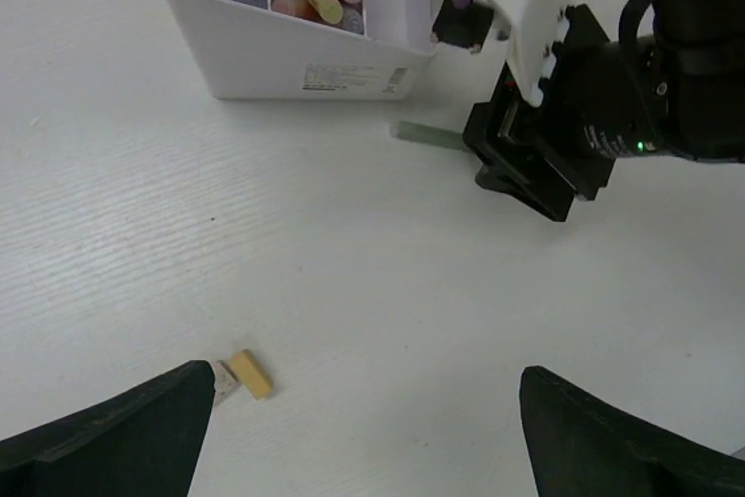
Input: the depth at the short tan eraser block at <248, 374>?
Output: 33.7 centimeters
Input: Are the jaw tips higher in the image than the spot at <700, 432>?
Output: yep
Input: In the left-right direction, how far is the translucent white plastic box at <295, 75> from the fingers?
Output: left: 4.9 centimeters
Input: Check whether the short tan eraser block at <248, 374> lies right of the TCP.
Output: nope
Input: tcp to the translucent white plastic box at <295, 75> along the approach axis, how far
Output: 23.3 centimeters
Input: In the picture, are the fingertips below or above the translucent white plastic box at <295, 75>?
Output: below
